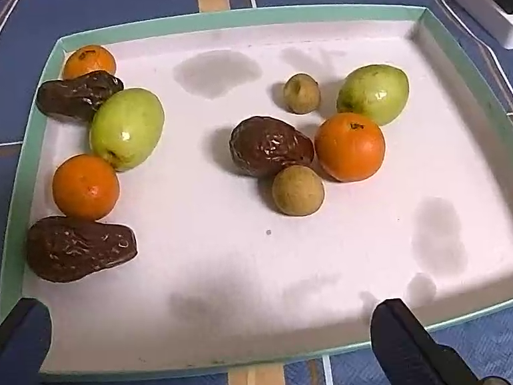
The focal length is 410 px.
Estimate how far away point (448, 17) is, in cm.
31.2
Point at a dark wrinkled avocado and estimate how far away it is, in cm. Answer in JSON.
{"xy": [63, 249], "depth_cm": 18.2}
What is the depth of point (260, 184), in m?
0.222
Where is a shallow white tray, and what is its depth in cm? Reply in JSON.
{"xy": [456, 228], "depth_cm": 19.8}
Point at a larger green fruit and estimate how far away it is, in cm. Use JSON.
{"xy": [126, 126], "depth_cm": 21.2}
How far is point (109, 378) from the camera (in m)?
0.153
